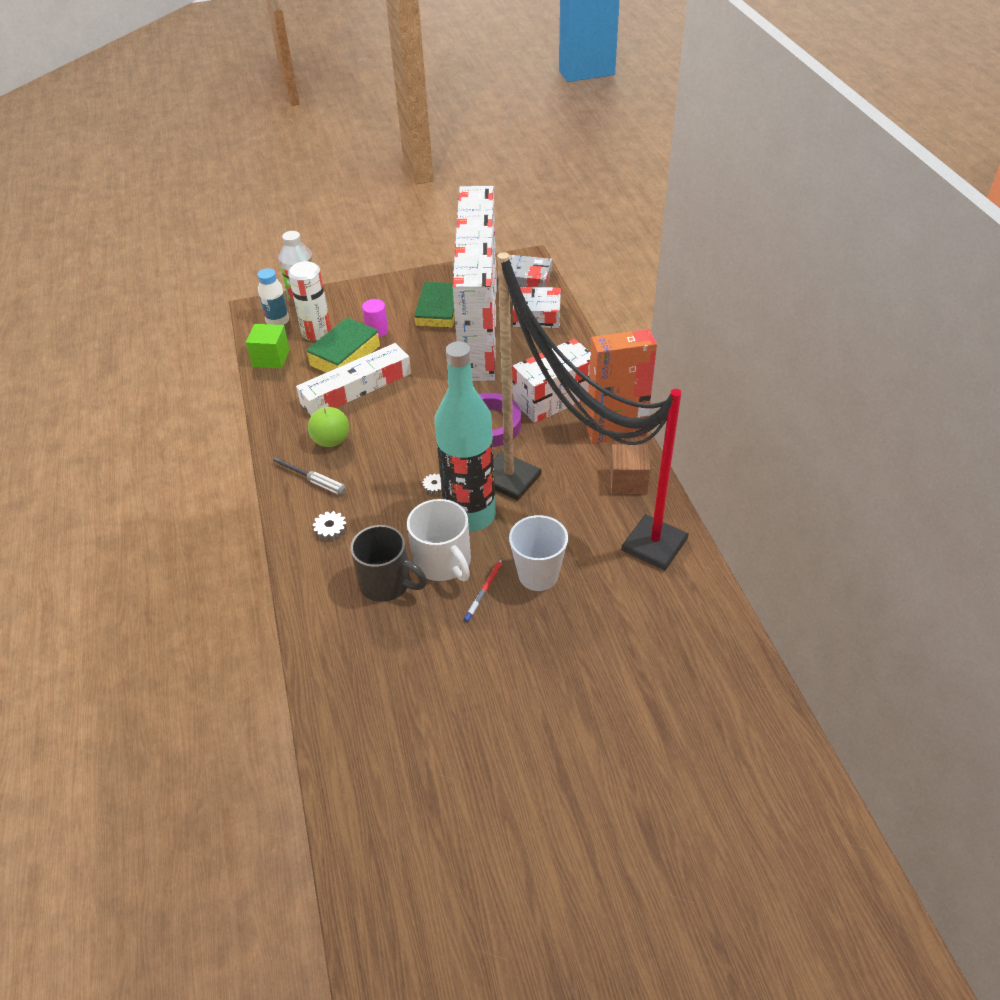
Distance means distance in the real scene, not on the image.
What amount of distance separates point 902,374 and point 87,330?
2726 mm

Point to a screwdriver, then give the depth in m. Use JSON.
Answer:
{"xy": [316, 478], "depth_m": 1.439}

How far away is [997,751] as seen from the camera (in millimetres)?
1249

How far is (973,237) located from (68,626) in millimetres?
2129

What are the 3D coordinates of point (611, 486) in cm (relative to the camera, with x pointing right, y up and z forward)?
(16.5, 2.0, 141.9)

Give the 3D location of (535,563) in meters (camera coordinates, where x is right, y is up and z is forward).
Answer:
(0.046, -0.083, 1.244)

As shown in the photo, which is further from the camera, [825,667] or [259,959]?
[259,959]

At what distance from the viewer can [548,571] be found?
4.150 ft

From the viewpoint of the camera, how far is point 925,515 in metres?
1.290

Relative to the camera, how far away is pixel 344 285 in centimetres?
181.0

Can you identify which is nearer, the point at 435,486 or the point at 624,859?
the point at 624,859

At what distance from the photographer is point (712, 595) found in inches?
50.80

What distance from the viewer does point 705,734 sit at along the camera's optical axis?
114.9cm

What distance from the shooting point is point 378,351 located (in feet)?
5.277

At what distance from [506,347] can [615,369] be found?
21.0 cm

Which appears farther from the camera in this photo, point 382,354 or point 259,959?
point 259,959

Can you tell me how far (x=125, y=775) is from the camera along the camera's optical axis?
81.78 inches

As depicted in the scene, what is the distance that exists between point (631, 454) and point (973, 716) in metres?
0.581
